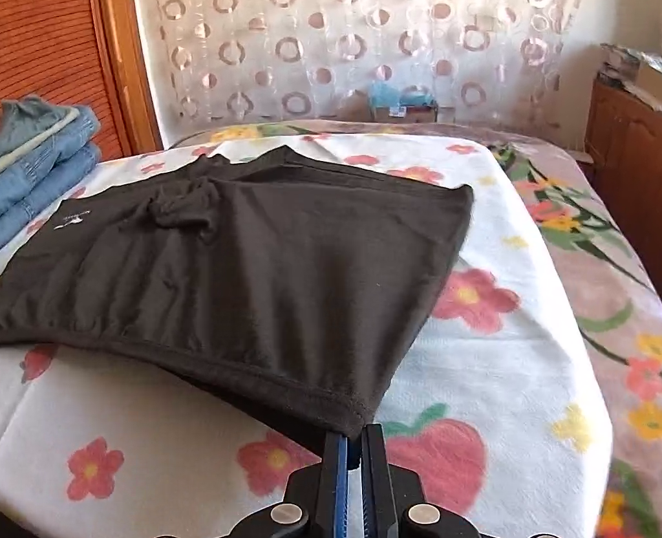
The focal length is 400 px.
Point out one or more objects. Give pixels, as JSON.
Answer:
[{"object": "slatted wooden panel", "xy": [0, 24]}]

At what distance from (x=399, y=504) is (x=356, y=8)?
2117 millimetres

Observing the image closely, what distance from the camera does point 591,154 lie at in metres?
1.711

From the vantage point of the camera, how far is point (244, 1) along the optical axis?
1.754m

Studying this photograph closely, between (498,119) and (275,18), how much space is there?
122.2 cm

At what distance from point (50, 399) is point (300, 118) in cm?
208.8

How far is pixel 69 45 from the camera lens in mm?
943

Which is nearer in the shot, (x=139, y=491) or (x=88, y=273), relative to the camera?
(x=139, y=491)

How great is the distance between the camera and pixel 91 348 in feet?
0.698

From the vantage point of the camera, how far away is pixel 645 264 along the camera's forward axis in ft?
4.052

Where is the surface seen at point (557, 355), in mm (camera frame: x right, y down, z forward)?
(118, 41, 186)

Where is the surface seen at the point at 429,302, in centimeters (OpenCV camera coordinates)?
(5.3, 1.8, 21.7)

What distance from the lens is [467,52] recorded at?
1715 millimetres

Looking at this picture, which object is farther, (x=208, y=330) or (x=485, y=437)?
(x=208, y=330)

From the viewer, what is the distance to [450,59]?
1759mm

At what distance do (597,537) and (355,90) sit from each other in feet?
6.739

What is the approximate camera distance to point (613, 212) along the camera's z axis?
4.911ft

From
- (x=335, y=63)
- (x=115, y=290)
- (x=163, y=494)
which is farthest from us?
(x=335, y=63)
